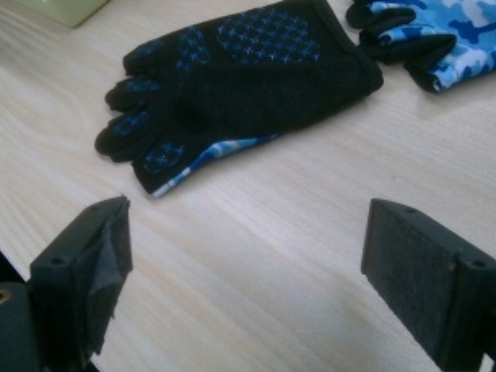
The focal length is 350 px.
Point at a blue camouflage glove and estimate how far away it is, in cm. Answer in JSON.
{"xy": [249, 75], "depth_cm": 16.0}
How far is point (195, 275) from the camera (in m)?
0.135
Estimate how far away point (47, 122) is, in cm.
19.0
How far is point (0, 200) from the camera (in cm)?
17.1
